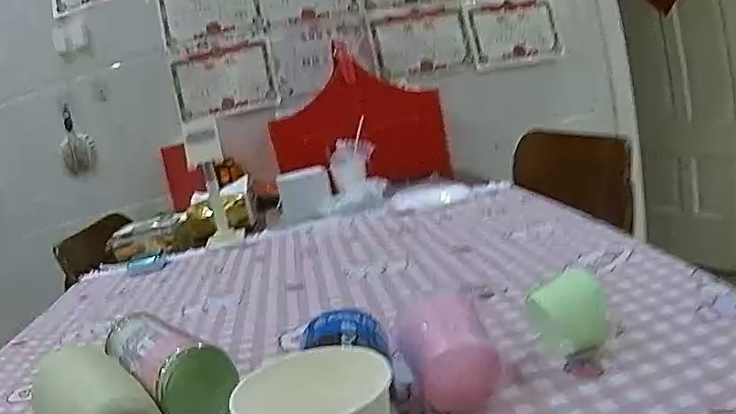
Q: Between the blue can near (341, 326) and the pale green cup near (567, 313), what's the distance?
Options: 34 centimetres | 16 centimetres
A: 16 centimetres
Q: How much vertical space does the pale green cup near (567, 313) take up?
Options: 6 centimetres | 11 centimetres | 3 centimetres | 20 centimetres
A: 6 centimetres
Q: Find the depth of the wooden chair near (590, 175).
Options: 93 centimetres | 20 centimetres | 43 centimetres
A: 93 centimetres
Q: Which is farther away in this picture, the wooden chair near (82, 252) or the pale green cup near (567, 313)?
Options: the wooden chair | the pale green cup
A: the wooden chair
